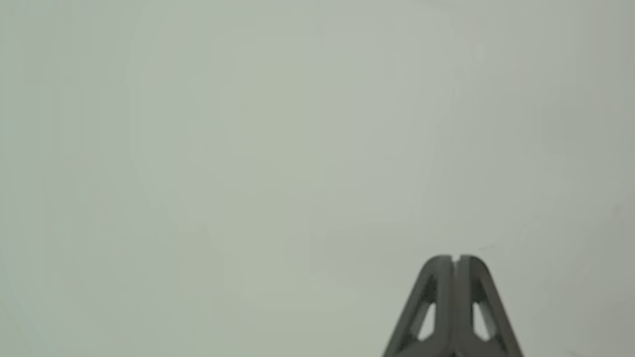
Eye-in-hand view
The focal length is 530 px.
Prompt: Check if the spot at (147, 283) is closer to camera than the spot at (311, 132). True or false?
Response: false

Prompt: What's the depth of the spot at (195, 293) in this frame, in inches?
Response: 32.5

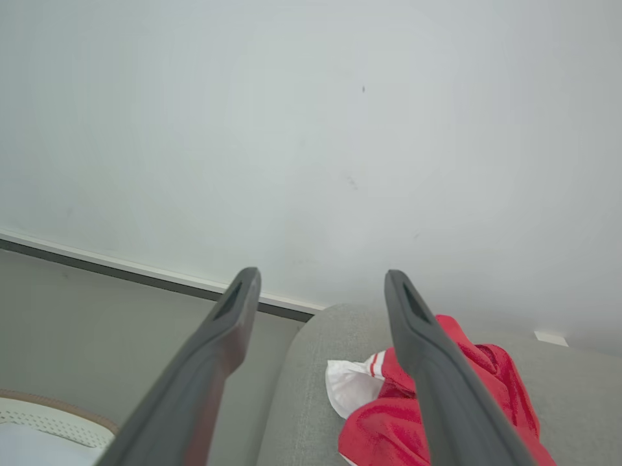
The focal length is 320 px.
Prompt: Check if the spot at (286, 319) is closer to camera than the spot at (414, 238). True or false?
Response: false

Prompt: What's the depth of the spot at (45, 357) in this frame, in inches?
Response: 26.3

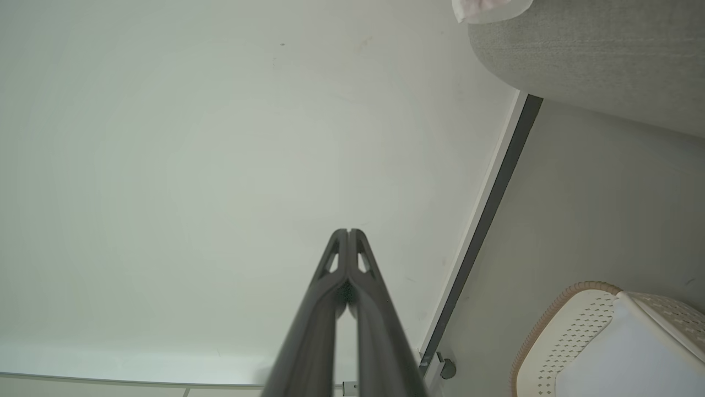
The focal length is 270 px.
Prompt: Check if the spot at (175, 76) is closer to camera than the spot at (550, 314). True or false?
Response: false

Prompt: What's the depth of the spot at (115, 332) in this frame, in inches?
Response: 36.4

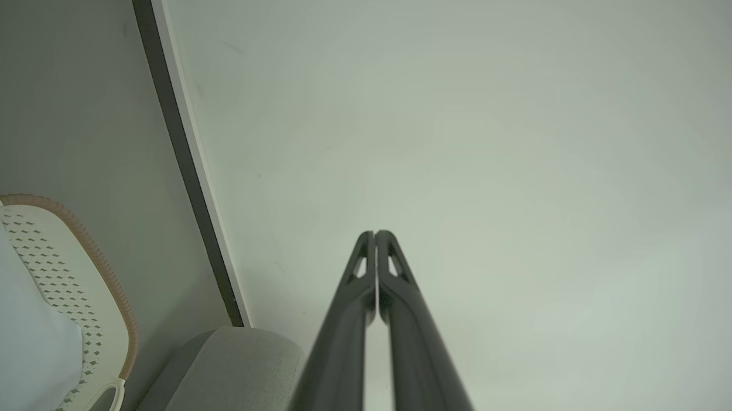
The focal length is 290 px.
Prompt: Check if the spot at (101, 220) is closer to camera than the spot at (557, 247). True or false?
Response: true

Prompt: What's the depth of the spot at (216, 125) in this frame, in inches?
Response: 25.8

